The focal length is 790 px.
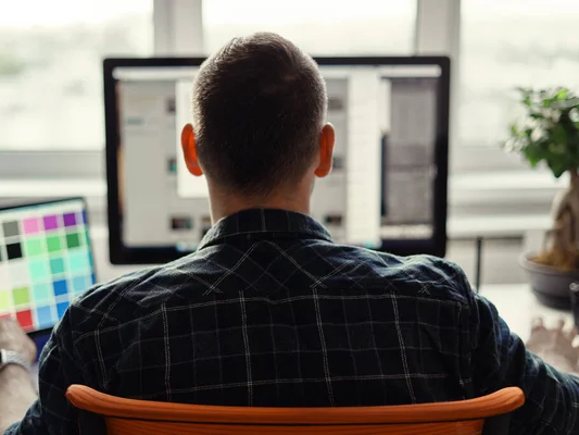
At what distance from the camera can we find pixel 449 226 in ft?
6.01

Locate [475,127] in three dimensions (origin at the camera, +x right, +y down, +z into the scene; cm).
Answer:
(49, -24, 210)

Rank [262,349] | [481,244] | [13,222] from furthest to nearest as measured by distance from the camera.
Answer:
[481,244]
[13,222]
[262,349]

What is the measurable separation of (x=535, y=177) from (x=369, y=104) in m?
0.82

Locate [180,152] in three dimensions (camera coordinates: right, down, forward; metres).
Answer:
(-0.19, -0.11, 1.38)

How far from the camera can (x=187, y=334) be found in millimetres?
781

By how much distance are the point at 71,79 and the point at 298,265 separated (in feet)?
4.37

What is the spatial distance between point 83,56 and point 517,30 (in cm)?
112

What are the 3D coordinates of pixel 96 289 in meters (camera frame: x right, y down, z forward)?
(-0.20, 0.08, 0.82)

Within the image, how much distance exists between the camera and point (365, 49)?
2.01 meters

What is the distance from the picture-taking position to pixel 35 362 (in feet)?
4.19

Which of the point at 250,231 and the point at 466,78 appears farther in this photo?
the point at 466,78

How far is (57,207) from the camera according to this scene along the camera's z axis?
4.39 feet

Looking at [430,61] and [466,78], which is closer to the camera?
[430,61]

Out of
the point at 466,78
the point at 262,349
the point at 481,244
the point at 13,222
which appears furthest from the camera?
the point at 466,78

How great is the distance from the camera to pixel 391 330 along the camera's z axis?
80cm

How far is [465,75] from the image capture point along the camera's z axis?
2058 millimetres

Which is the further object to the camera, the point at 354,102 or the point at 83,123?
the point at 83,123

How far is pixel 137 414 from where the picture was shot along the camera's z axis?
67 cm

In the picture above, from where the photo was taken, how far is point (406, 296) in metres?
0.82

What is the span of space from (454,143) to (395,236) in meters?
0.70

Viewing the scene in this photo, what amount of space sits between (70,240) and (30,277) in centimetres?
10

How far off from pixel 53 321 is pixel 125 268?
0.40 meters
